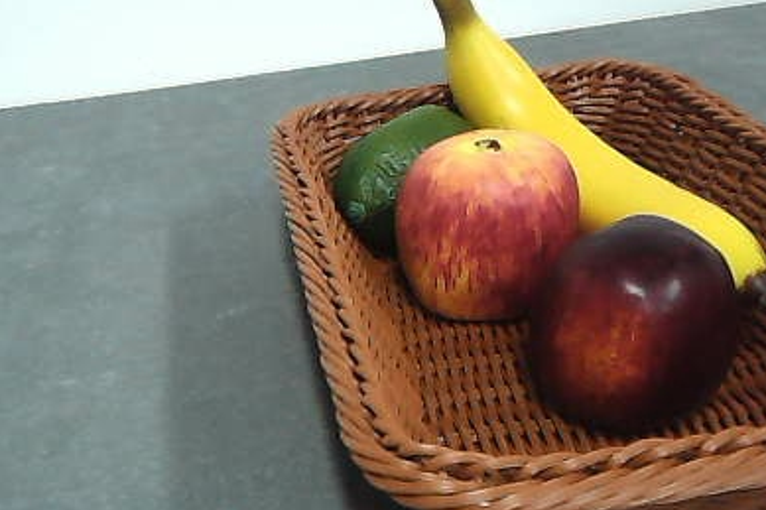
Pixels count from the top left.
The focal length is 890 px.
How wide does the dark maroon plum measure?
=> about 0.06m
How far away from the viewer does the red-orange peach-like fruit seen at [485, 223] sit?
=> about 0.32m
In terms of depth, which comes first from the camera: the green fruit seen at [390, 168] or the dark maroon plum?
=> the dark maroon plum
